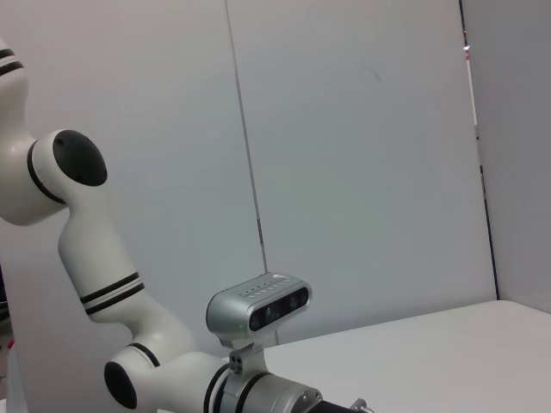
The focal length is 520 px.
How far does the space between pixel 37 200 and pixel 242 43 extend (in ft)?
1.625

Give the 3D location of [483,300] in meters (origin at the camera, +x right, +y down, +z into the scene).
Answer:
(0.373, 0.172, 0.969)

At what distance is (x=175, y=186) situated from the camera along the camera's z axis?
86.0 centimetres

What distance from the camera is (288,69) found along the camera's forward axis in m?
0.885

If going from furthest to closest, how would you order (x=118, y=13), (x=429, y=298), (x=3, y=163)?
1. (x=429, y=298)
2. (x=118, y=13)
3. (x=3, y=163)

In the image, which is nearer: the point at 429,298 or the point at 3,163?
the point at 3,163

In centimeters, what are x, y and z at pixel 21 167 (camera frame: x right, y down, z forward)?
(-23.2, -3.6, 47.1)

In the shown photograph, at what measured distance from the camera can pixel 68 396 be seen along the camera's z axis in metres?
0.832

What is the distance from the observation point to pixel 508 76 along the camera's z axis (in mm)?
844

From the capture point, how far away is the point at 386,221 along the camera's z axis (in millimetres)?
932

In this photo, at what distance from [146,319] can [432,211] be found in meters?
0.611

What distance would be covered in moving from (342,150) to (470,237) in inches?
11.44

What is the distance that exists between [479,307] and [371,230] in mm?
237

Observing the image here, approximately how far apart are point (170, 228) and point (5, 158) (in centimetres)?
40.7

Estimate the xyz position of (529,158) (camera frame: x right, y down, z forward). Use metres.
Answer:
(0.390, -0.077, 0.829)

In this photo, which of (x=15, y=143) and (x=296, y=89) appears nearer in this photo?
(x=15, y=143)

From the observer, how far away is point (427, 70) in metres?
0.929

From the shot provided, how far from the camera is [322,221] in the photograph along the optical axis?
911 millimetres

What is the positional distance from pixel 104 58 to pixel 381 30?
466 millimetres

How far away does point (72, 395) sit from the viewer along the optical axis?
2.733 ft

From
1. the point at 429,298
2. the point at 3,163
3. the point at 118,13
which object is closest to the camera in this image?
the point at 3,163

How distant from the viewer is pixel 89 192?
0.484 m
